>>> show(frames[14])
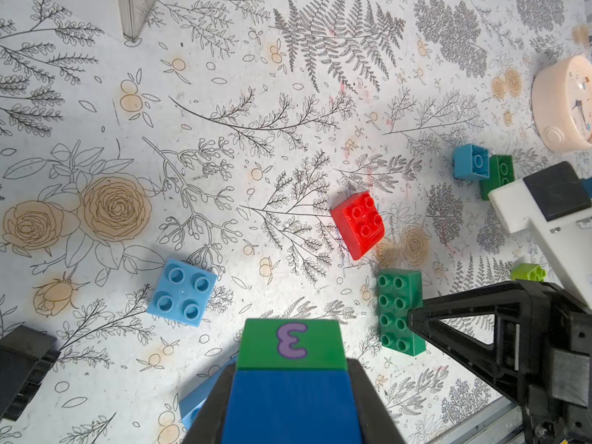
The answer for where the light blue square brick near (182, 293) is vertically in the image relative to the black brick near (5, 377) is up.
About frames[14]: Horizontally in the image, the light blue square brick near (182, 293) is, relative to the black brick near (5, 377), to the right.
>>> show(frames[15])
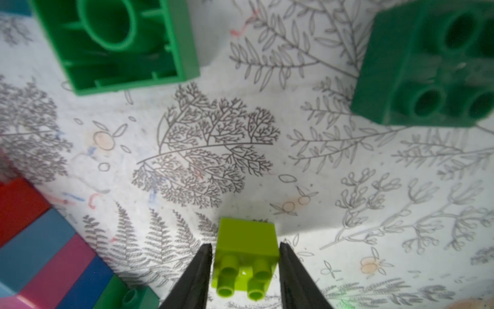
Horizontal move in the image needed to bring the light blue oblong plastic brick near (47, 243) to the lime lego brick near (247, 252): right.
